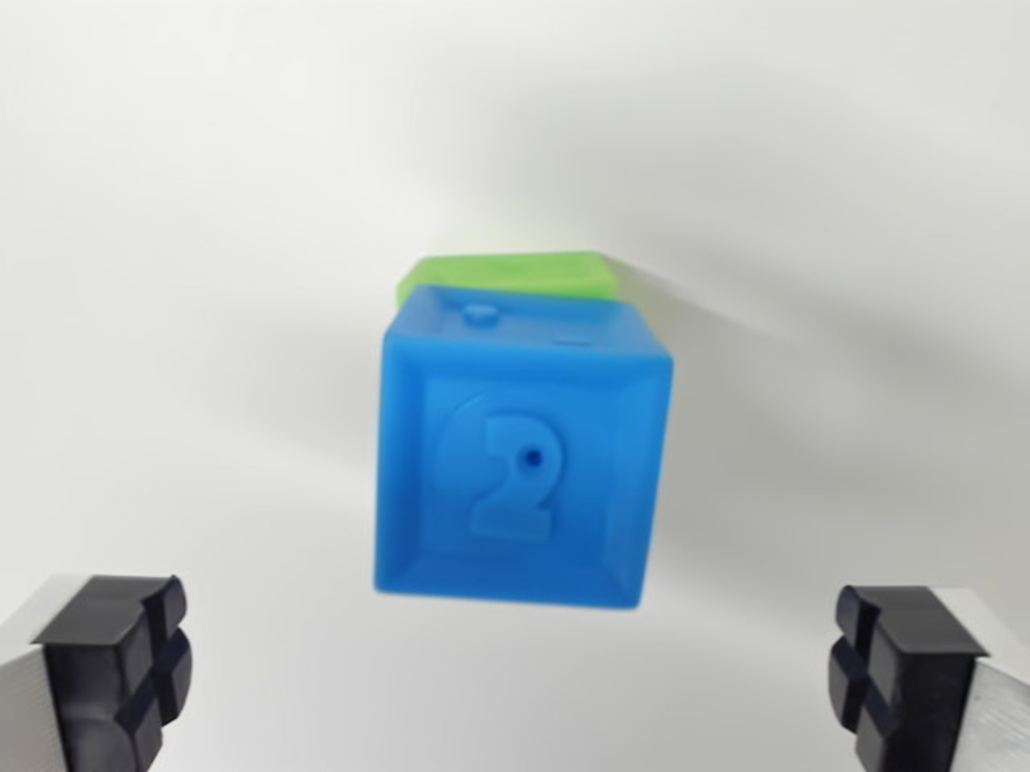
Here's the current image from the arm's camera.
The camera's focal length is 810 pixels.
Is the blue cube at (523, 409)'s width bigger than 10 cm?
Nope

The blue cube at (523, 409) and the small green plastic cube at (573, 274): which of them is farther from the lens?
small green plastic cube

